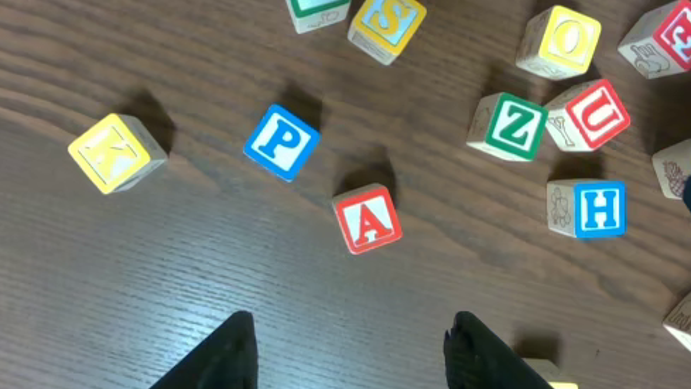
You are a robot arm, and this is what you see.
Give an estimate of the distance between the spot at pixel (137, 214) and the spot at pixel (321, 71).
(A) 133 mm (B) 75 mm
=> (A) 133 mm
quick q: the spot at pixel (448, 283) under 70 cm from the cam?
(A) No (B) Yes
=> (B) Yes
